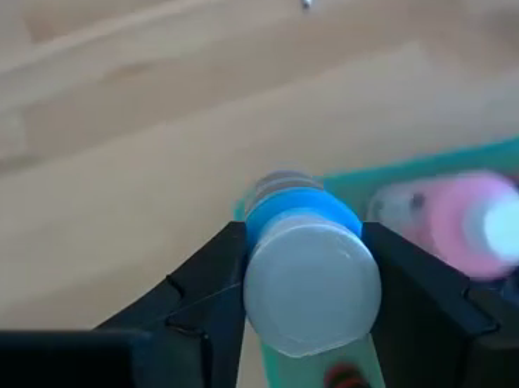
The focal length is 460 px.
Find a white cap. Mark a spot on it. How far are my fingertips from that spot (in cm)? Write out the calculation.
Where the fingertips would meet: pixel (302, 243), depth ≈ 11.0 cm
White cap: pixel (314, 279), depth ≈ 8.8 cm
Ahead = object depth - fingertip depth = 8.8 - 11.0 = -2.2 cm
Right of the fingertips ≈ 0.0 cm
Down from the fingertips ≈ 0.3 cm
Distance = √(ahead² + right² + down²) = √((-2.2)² + 0.0² + 0.3²) = 2.2 cm
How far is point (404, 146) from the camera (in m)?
0.364
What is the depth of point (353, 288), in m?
0.088
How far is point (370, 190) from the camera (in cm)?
35.9
